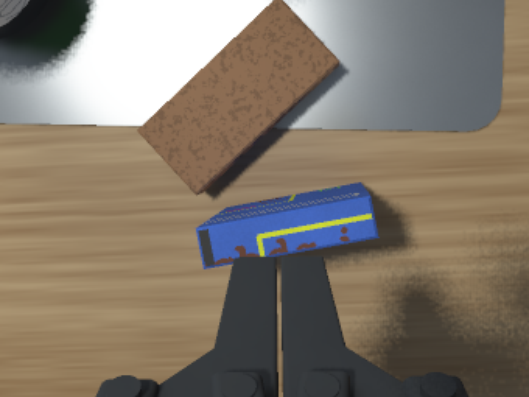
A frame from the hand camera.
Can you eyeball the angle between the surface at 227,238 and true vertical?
90°

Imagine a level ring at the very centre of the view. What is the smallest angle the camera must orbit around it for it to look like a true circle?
7°

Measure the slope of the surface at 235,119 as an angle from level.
0°

